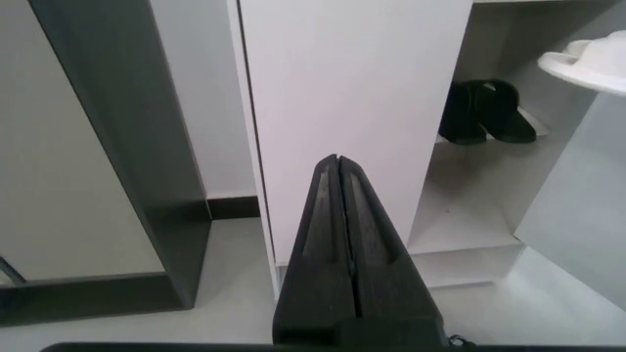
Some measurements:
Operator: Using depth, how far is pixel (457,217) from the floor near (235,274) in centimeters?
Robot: 49.1
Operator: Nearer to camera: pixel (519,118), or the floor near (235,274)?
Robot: pixel (519,118)
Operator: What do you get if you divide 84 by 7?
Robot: Dividing 84 by 7 gives 12.
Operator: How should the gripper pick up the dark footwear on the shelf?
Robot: Grip one gently by its edge.
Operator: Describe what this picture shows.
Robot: A black gripper points toward a white cabinet with an open shelf holding a pair of black slippers or sandals, with a pale floor below and a white object at the right edge.
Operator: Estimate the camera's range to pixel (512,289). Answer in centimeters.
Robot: 68.1
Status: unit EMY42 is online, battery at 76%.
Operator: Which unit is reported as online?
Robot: The unit reported as online is EMY42.
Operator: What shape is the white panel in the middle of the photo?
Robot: Flat and rectangular.
